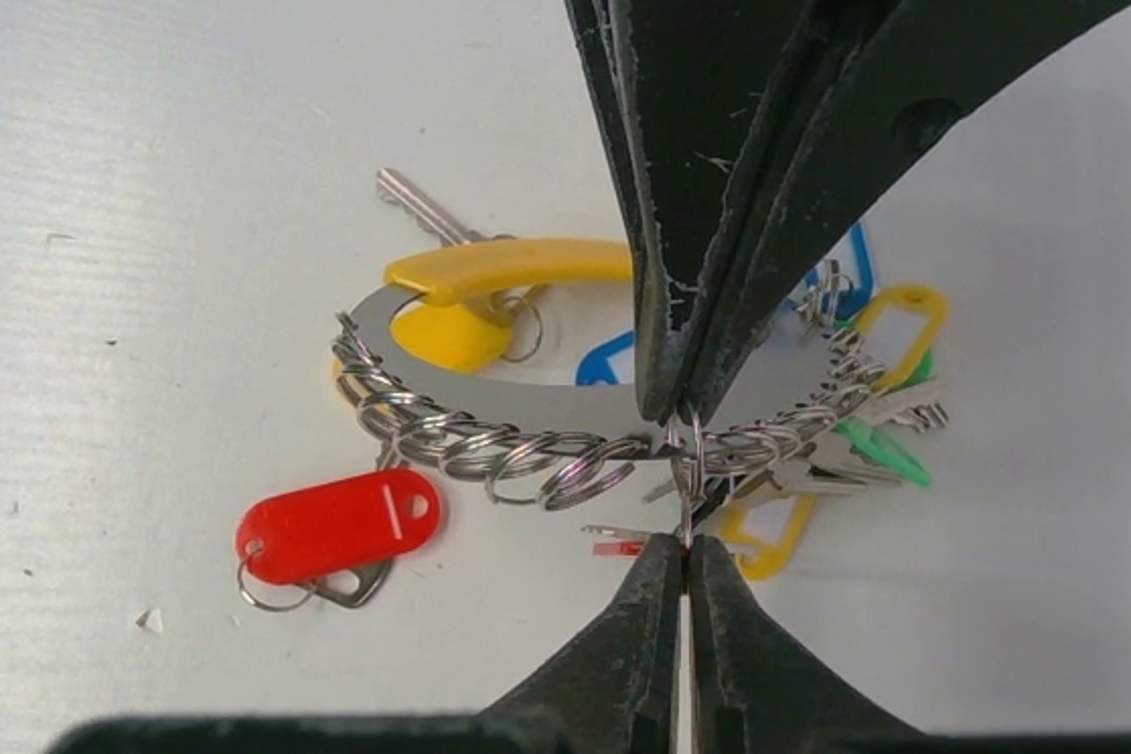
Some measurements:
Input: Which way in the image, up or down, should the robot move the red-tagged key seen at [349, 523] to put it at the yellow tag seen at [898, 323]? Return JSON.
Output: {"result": "up"}
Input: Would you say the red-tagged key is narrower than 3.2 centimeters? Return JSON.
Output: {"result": true}
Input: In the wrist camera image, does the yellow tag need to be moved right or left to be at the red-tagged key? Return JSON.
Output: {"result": "left"}
